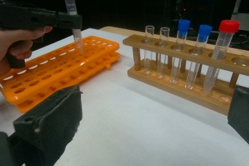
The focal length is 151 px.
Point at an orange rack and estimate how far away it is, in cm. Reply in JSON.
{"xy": [55, 72], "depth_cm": 29.3}
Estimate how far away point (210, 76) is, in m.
0.23
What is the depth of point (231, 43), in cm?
172.8
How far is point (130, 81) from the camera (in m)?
0.32
